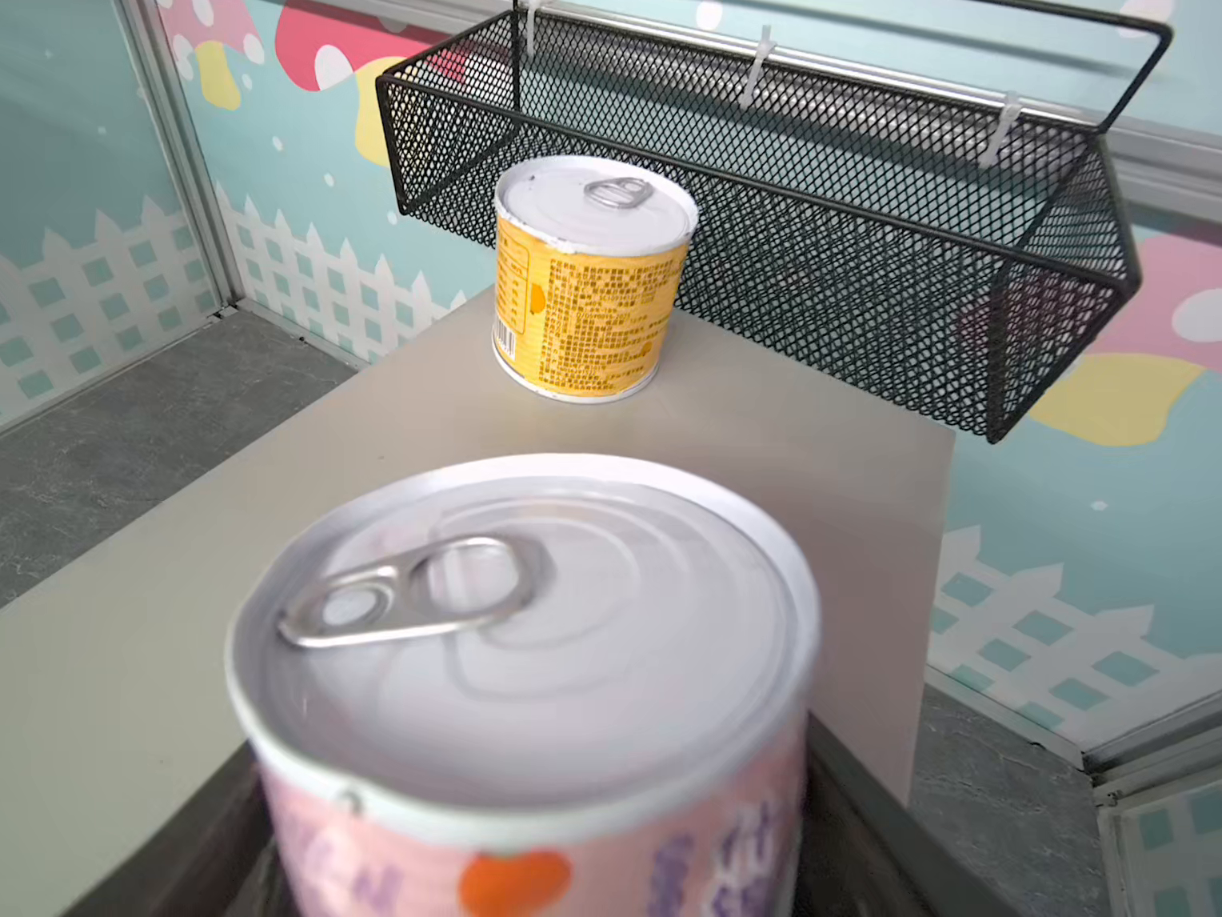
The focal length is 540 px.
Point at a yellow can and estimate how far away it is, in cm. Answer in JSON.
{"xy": [596, 222], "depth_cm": 19.0}
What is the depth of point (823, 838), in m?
0.070
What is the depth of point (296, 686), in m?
0.067
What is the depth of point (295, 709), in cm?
6.4
